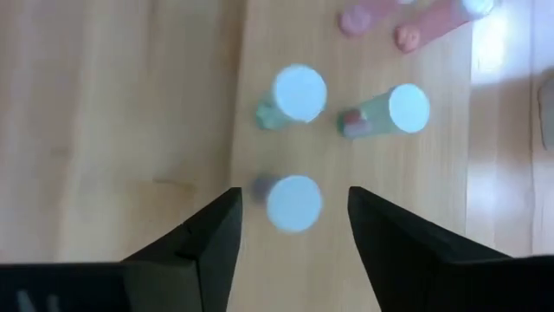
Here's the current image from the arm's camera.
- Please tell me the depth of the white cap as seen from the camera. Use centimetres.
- 13.1 centimeters
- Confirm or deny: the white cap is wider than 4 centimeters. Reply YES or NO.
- NO
